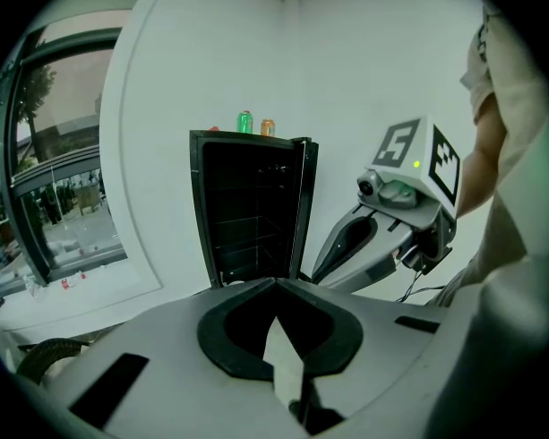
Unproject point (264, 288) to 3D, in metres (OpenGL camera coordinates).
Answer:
(-0.007, -0.049, -0.089)

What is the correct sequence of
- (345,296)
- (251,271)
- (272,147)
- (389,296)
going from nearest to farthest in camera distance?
(345,296) → (272,147) → (389,296) → (251,271)

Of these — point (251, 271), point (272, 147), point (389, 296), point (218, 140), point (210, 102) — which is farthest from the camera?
point (251, 271)

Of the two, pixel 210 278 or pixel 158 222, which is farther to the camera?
pixel 158 222

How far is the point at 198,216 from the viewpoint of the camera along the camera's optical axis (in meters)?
0.36

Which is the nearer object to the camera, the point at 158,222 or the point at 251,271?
the point at 158,222

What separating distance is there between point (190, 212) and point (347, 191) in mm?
868

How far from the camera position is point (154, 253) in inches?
22.14

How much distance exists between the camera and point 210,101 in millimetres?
463

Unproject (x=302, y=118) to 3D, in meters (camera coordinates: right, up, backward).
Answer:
(0.184, 0.662, -0.753)

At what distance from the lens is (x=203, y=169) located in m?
0.32

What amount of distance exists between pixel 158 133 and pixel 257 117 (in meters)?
0.49

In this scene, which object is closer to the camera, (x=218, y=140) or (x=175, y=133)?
(x=218, y=140)

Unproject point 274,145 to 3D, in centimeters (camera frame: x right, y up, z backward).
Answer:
(0.0, 23.2, -39.0)

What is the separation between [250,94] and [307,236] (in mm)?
981

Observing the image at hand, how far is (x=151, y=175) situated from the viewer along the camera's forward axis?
1.483 ft

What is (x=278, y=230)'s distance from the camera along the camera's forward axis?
0.64 meters

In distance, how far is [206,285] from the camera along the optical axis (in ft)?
2.82

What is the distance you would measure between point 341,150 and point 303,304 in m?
0.82

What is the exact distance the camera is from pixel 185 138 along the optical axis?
0.48 metres

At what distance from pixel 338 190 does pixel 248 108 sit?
677 millimetres

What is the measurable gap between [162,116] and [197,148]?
37.7 centimetres

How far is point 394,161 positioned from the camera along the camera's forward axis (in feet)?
0.35
